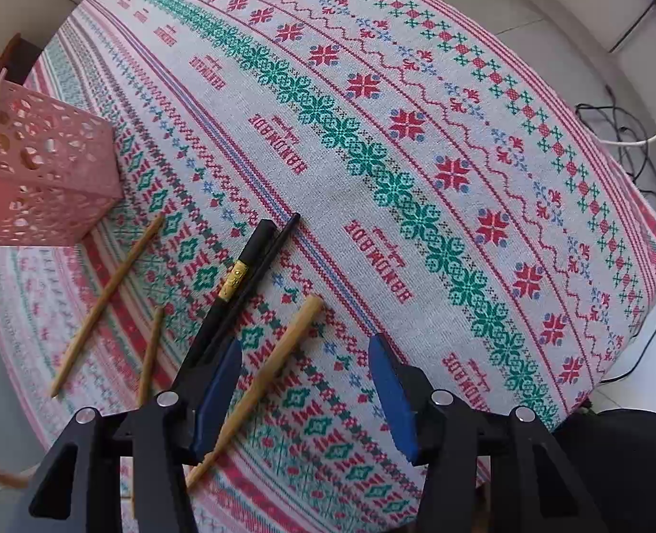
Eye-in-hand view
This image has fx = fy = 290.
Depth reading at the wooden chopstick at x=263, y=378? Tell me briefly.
Close to 12.8 centimetres.
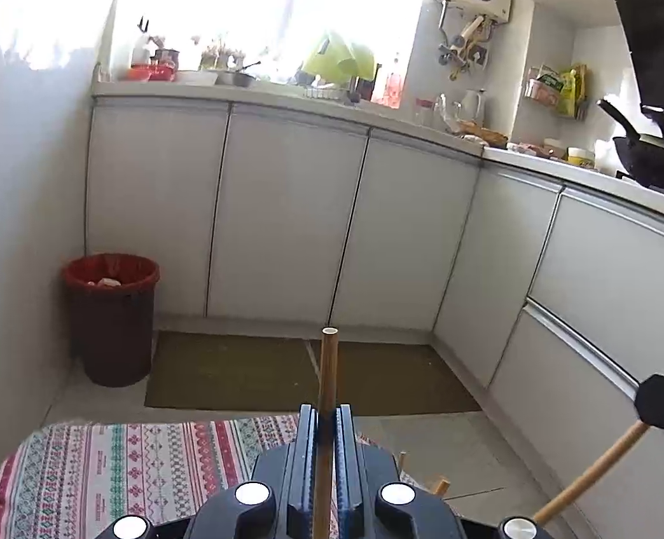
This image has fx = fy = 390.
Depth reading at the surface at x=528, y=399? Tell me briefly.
Close to 89.4 centimetres.
